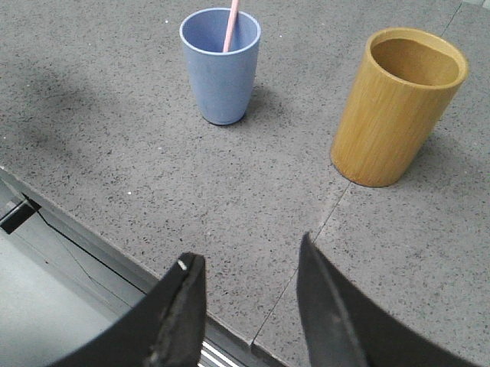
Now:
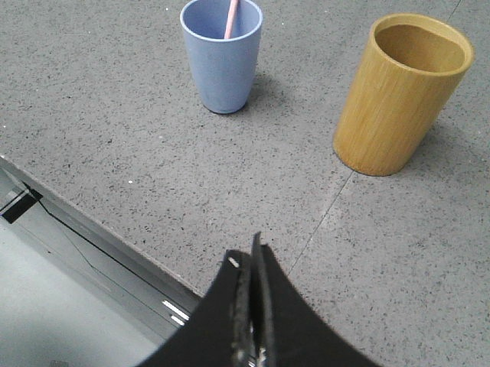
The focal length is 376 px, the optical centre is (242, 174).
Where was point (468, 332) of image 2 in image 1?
[466, 344]
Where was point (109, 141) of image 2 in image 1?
[109, 152]
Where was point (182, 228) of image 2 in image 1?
[181, 240]
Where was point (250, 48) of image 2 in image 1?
[248, 61]
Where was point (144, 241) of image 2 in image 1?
[143, 253]
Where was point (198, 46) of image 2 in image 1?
[197, 59]
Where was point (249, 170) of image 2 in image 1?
[248, 181]
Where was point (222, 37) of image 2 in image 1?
[221, 50]
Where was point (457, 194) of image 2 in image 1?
[454, 205]
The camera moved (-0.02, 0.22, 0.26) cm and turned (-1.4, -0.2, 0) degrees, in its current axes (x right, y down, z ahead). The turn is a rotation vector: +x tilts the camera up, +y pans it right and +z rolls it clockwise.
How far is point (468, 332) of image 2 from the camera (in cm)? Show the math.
Same point in image 1: (466, 344)
Lens distortion: small
Without the rotation = (466, 344) rotated by (1.4, 0.2, 0) degrees = (465, 333)
Disparity in x = 465 - 468 = -3 px, too small to triangulate
Depth by eye ≈ 30.0 cm
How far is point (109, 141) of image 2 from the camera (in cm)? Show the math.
Same point in image 1: (109, 152)
Lens distortion: small
Without the rotation = (109, 152) rotated by (1.4, 0.2, 0) degrees = (110, 143)
Disparity in y = 143 - 141 = 2 px, too small to triangulate
Depth by eye ≈ 40.5 cm
